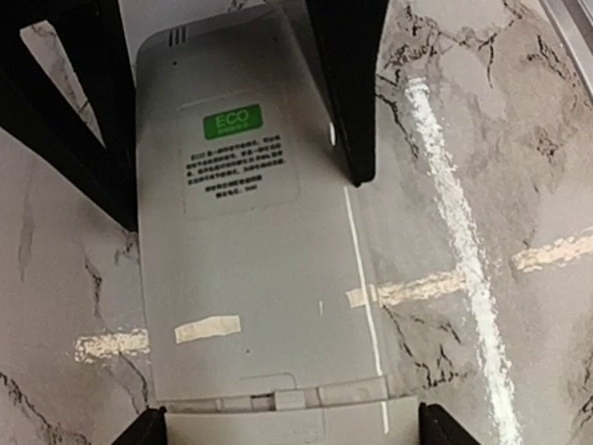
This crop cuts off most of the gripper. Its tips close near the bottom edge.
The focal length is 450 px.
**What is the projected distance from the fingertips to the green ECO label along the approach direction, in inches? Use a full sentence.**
In the pointing direction, the distance still to close between the jaws and the green ECO label is 1.7 in.

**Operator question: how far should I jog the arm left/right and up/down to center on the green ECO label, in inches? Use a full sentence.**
To line the gripper up with the green ECO label, it should move 0.5 in left and 2.3 in up.

